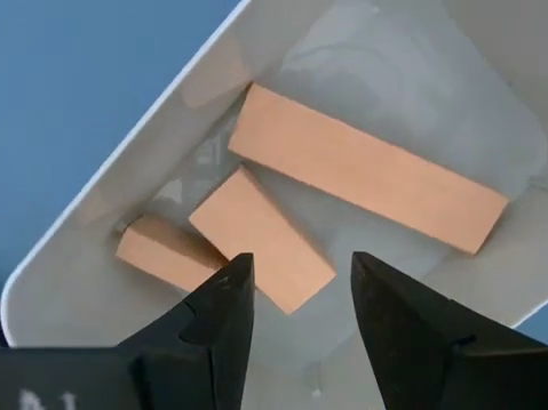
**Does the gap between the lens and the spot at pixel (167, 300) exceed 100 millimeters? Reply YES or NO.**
YES

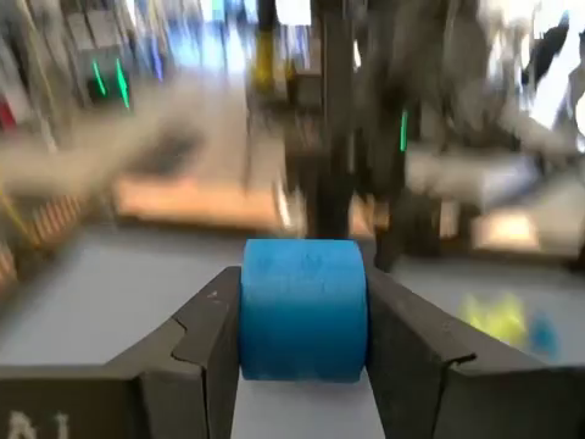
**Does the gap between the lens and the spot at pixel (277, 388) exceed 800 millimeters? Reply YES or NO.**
NO

